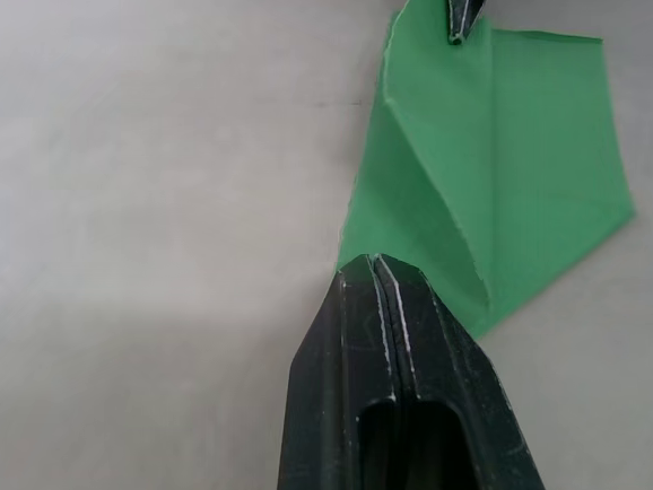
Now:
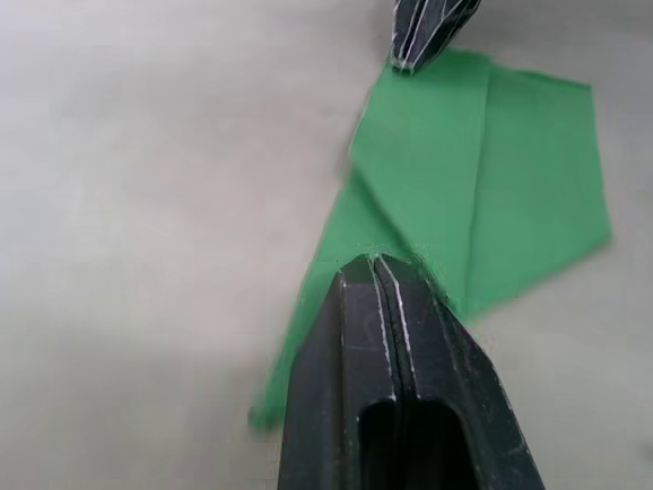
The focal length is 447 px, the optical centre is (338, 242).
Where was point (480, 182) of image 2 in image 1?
[497, 178]
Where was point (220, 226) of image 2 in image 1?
[233, 261]
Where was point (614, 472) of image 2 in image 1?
out of view
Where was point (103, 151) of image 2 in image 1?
[96, 190]
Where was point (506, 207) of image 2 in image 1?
[527, 203]
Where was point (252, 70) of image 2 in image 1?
[237, 74]
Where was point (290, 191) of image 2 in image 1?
[299, 212]
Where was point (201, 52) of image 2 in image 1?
[179, 59]
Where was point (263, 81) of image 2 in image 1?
[251, 86]
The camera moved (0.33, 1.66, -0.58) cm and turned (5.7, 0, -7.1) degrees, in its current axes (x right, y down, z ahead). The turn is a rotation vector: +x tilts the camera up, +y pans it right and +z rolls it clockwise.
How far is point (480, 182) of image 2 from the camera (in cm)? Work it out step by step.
In image 1: (497, 178)
Lens distortion: small
Without the rotation = (497, 178) rotated by (-5.7, 0, 7.1) degrees = (500, 243)
Disparity in y = 243 − 182 = 61 px
Pixels from centre = 243 − 242 = 1 px
Depth = (focal length × move down − pixels from centre × move ahead) ÷ disparity = (447 × 1.66 − 1 × (-0.58)) ÷ 61 = (742.02 − (-0.58)) ÷ 61 = 742.6 ÷ 61 = 12.2 cm
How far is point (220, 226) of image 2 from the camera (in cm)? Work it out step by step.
In image 1: (233, 261)
Lens distortion: small
Without the rotation = (233, 261) rotated by (-5.7, 0, 7.1) degrees = (228, 292)
Disparity in y = 292 − 226 = 66 px
Pixels from centre = 292 − 242 = 50 px
Depth = (focal length × move down − pixels from centre × move ahead) ÷ disparity = (447 × 1.66 − 50 × (-0.58)) ÷ 66 = (742.02 − (-29)) ÷ 66 = 771.02 ÷ 66 = 11.7 cm
